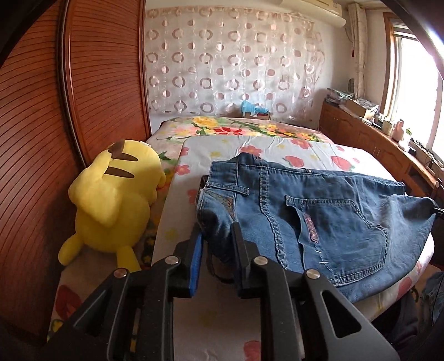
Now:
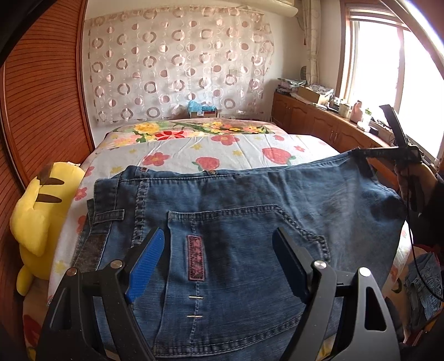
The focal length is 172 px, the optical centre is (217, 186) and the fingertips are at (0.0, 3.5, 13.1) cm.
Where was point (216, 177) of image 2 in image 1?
[312, 174]
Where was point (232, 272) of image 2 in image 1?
[333, 240]
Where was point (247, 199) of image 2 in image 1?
[335, 193]
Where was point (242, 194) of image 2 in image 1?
[331, 189]
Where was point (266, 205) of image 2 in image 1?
[346, 199]
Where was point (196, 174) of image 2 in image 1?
[299, 170]
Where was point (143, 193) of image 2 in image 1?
[265, 178]
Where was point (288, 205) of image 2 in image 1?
[357, 202]
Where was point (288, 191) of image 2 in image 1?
[357, 192]
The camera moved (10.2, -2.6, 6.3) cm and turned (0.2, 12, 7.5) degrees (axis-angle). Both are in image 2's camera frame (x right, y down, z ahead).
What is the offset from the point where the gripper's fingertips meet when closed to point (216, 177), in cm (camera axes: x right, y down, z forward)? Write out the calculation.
Same point in image 1: (312, 174)
Lens distortion: too large to triangulate
Depth ≈ 21.7 cm
Right of the camera = (x − centre x) × depth / focal length = (216 − 217) × 21.7 / 172 = -0.1 cm
Down from the camera = (y − centre y) × depth / focal length = (177 − 186) × 21.7 / 172 = -1.1 cm
From the fingertips = (right, down, depth) − fingertips = (-0.1, -1.1, 21.7) − (0.0, 3.5, 13.1) = (-0.1, -4.6, 8.6) cm
Would the fingertips close on that exact spot? no
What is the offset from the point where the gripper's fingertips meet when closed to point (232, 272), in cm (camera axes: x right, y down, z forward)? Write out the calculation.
Same point in image 1: (333, 240)
Lens distortion: too large to triangulate
Depth ≈ 13.9 cm
Right of the camera ≈ 1.3 cm
Down from the camera ≈ 7.6 cm
From the fingertips = (right, down, depth) − fingertips = (1.3, 7.6, 13.9) − (0.0, 3.5, 13.1) = (1.3, 4.1, 0.8) cm
Would the fingertips close on that exact spot? no
